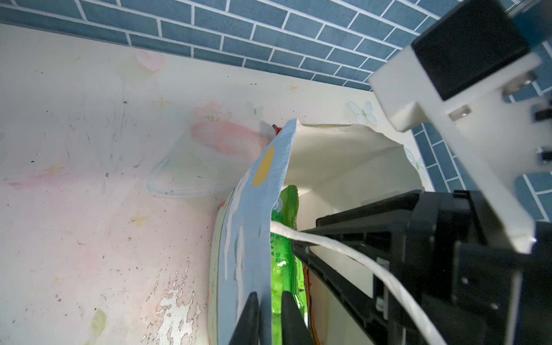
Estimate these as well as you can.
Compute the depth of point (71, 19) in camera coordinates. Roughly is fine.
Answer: 35 cm.
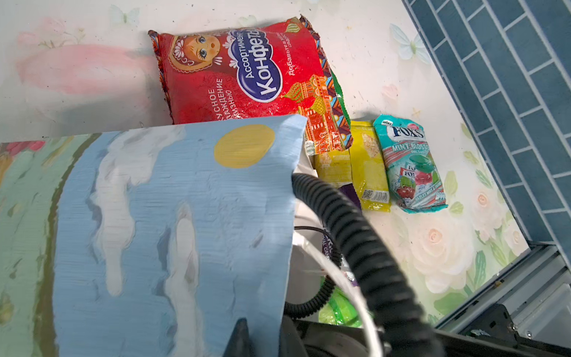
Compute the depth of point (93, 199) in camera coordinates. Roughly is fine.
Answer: 12 cm.
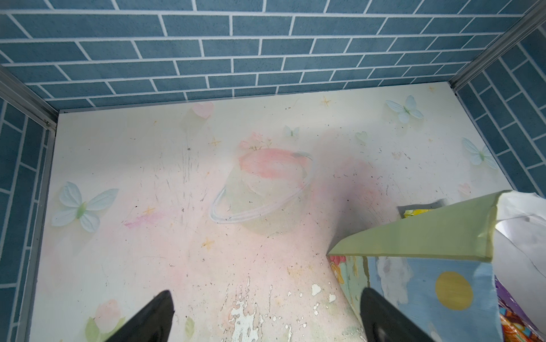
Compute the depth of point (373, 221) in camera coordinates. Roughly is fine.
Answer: 44 cm.
